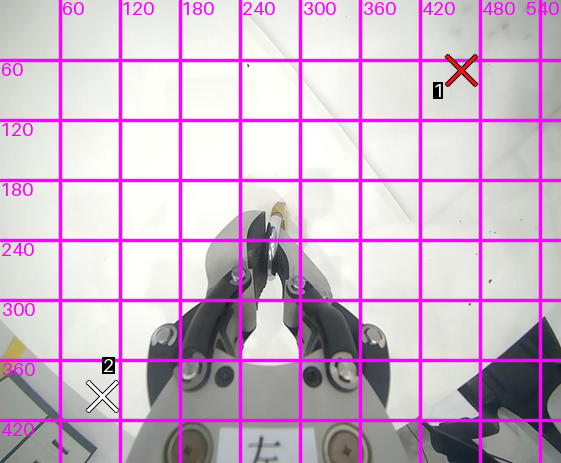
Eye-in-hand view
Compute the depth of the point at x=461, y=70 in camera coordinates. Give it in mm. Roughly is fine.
About 138 mm
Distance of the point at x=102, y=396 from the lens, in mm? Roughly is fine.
About 217 mm
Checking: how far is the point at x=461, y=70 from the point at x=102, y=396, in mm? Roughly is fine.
About 457 mm
